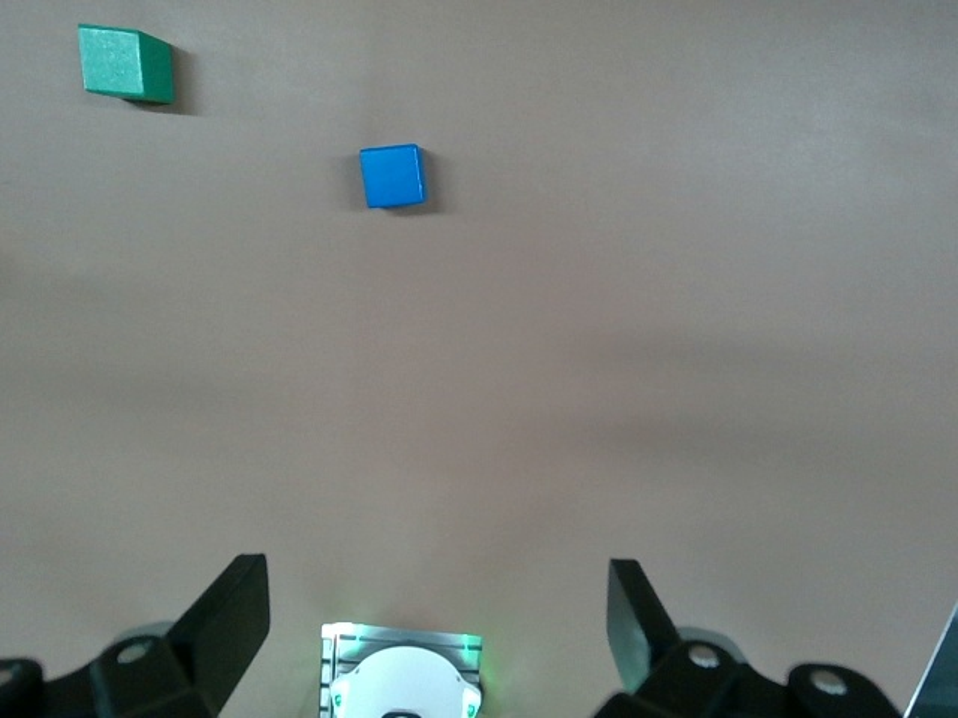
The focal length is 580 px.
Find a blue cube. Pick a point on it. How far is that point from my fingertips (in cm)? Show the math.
Where the fingertips would meet: at (444, 572), depth: about 16.4 cm
Blue cube: at (394, 177), depth: about 49.6 cm
Ahead = object depth - fingertip depth = 49.6 - 16.4 = 33.2 cm
Right of the fingertips: about -6.5 cm
Down from the fingertips: about -21.8 cm
Total distance = sqrt(ahead^2 + right^2 + down^2) = sqrt(33.2^2 + (-6.5)^2 + (-21.8)^2) = 40.2 cm
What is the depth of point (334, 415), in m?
0.614
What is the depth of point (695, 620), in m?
0.705
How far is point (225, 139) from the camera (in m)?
0.529
